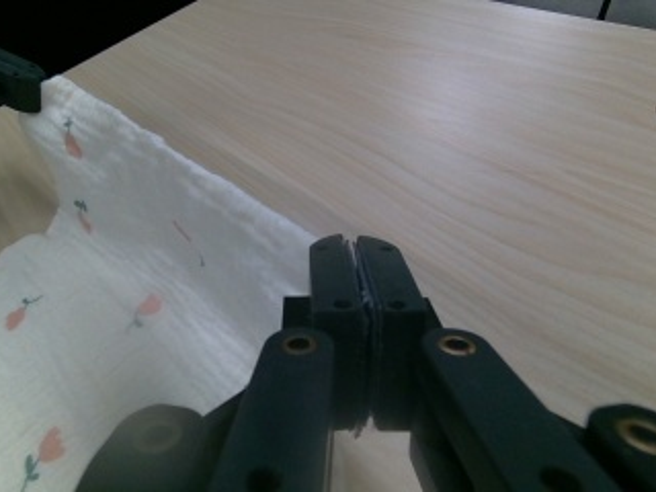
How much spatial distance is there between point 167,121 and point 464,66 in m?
0.259

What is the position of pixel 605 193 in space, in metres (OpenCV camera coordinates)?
(0.157, -0.030, 0.257)

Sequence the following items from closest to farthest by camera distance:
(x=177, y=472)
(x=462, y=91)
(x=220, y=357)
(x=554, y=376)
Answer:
(x=177, y=472) → (x=554, y=376) → (x=220, y=357) → (x=462, y=91)

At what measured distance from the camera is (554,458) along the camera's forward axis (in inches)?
1.91

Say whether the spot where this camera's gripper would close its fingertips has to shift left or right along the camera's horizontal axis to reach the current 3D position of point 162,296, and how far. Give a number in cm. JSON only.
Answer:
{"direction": "left", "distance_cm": 10.3}

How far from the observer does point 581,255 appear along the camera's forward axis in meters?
0.234

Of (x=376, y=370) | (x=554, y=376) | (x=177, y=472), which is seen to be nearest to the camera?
(x=177, y=472)

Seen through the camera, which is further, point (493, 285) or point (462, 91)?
point (462, 91)

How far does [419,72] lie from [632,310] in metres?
0.245

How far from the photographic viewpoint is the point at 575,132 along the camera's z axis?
293 millimetres

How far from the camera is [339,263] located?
3.72 inches

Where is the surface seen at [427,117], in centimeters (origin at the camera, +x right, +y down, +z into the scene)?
(7.3, -9.4, 32.9)

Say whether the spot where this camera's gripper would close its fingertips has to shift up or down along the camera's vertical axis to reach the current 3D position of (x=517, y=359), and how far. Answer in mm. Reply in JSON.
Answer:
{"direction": "down", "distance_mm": 45}

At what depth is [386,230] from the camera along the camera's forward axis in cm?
26.7

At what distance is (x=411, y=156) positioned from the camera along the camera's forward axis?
305 millimetres

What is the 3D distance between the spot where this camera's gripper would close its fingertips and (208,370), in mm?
144

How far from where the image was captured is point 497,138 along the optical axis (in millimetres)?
302

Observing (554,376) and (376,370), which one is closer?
(376,370)

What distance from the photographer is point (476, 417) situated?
2.15 inches

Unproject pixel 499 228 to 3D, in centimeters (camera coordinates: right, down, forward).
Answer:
(9.6, -1.0, 25.4)

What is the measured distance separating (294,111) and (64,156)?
0.176 m

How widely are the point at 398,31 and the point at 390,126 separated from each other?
146 mm

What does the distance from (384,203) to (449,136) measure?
7.6cm

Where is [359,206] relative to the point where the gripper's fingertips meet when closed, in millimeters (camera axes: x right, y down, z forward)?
(15, -32, 172)

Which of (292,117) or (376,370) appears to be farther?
(292,117)

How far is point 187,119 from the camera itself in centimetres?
38.8

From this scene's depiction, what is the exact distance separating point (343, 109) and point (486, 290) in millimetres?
194
